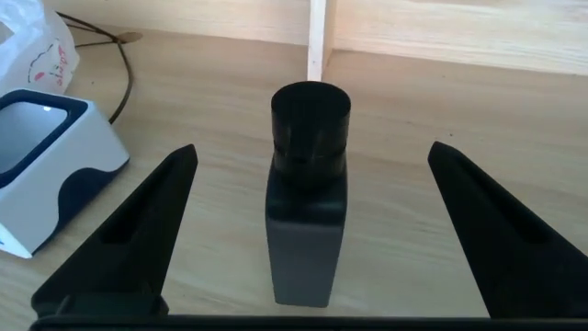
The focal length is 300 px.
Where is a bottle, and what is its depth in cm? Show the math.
Pixel: (309, 229)
Edge pixels: (267, 192), (346, 196)
Size in the image = sqrt((346 - 267)**2 + (196 - 192)**2) = 79 px
Real size ~ 3.3 cm
Distance from the camera = focal length * real size / size in the image = 300 * 3.3 / 79 = 12.5 cm
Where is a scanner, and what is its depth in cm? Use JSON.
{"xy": [38, 175], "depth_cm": 20.8}
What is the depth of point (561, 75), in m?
0.376
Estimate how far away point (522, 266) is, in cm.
7.4
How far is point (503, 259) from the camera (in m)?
0.080
